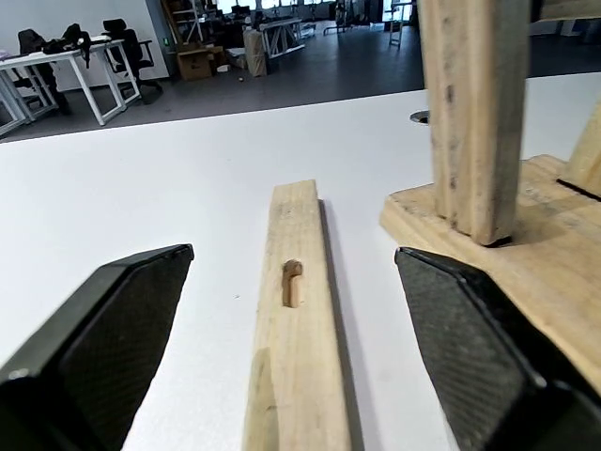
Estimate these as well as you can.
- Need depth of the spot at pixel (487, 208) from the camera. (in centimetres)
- Approximately 13.1 centimetres.
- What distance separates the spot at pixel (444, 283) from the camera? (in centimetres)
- Somewhere near 6.8 centimetres.
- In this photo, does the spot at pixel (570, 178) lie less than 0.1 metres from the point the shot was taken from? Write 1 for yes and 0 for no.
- 0
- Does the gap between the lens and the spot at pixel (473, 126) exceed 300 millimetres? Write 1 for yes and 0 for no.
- 0
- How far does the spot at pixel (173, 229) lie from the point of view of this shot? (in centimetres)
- It's 22.0 centimetres away.
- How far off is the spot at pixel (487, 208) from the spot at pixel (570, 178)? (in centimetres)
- About 10.4 centimetres, straight-line.
